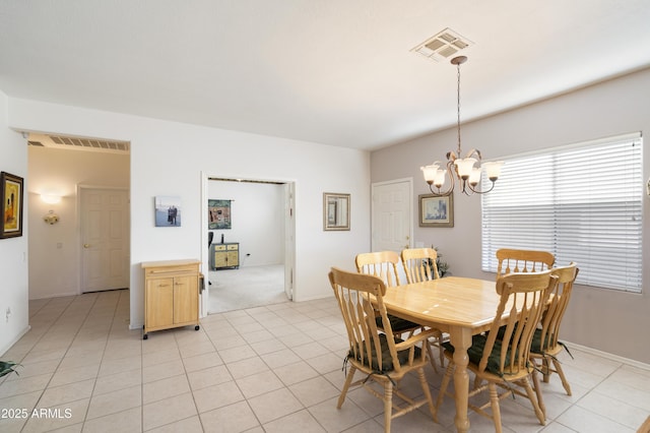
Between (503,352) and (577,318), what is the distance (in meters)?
2.11

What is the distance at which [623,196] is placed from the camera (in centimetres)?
288

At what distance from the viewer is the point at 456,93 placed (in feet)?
10.4

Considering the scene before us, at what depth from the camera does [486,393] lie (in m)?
2.38

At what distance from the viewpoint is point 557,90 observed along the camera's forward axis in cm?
312

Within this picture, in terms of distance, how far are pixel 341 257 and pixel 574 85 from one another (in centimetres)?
394

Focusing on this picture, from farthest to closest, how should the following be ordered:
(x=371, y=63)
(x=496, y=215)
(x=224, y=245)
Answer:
(x=224, y=245)
(x=496, y=215)
(x=371, y=63)

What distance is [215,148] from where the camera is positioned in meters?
4.40

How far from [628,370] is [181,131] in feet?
18.1

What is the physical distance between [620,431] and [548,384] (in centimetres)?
55

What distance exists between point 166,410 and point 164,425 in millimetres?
186

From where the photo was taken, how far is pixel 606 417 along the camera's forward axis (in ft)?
6.77

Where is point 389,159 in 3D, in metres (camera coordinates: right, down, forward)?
(1.17, -1.04, 5.46)

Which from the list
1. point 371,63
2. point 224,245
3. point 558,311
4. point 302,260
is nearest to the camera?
point 558,311

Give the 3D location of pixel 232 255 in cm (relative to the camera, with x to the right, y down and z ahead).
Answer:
(-262, 110, 849)

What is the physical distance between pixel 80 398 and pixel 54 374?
623 mm

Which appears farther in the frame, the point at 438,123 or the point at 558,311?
the point at 438,123

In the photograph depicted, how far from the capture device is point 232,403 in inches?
89.1

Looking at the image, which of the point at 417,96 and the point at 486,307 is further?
the point at 417,96

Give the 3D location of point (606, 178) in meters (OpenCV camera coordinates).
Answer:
(2.78, -0.38, 2.98)

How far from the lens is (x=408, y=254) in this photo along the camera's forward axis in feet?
10.2

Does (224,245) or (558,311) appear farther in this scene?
(224,245)

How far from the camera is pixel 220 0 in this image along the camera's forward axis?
185 cm
